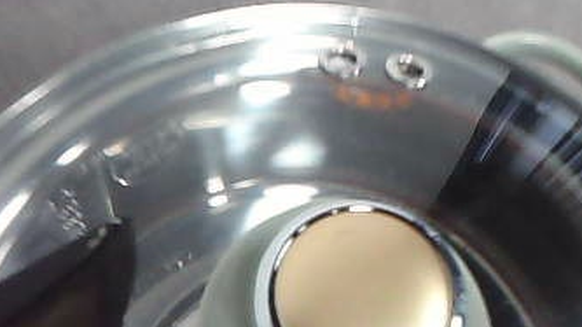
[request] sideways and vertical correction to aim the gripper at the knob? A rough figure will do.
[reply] 0 centimetres left and 4 centimetres down.
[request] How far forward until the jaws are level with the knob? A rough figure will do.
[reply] 3 centimetres.
